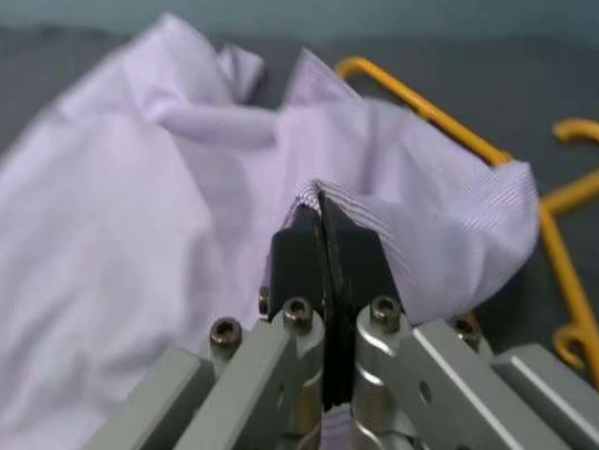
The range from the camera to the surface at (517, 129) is 14.9 in.
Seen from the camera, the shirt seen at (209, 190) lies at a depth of 12.6 in.
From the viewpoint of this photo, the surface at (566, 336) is 10.3 in away.
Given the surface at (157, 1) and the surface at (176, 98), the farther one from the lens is the surface at (157, 1).
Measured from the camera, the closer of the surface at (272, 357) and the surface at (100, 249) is the surface at (272, 357).
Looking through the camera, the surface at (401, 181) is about 11.2 in away.
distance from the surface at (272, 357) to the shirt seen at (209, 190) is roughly 10.2 in
